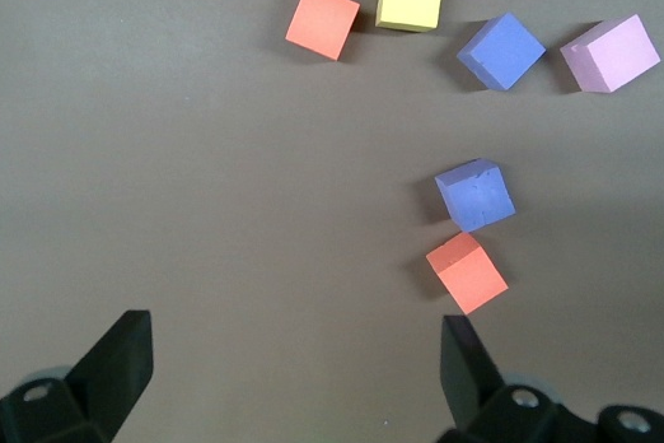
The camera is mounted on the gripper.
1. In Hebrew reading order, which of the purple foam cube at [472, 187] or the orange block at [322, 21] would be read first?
the purple foam cube
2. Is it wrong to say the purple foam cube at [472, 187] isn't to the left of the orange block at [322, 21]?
no
